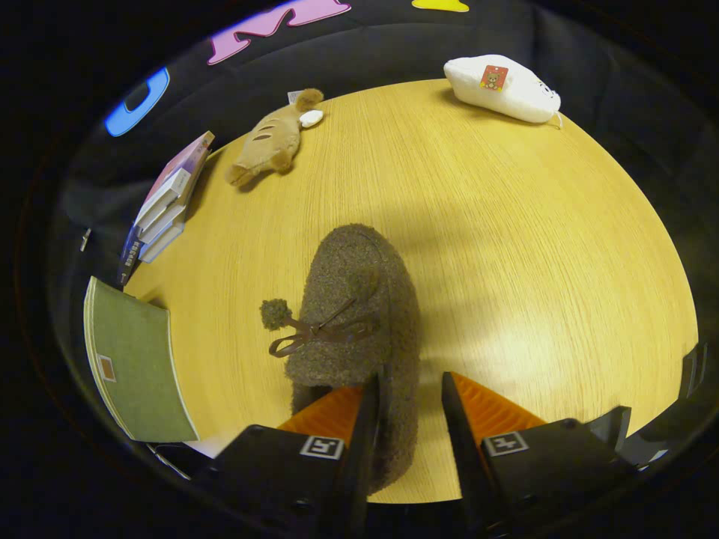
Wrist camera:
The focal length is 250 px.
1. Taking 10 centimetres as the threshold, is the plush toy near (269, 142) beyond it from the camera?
Yes
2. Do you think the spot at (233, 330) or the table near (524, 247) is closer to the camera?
The table near (524, 247)
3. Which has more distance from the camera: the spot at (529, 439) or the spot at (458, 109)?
The spot at (458, 109)
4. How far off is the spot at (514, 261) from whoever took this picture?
18.7 centimetres
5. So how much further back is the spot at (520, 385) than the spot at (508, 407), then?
6.6 centimetres
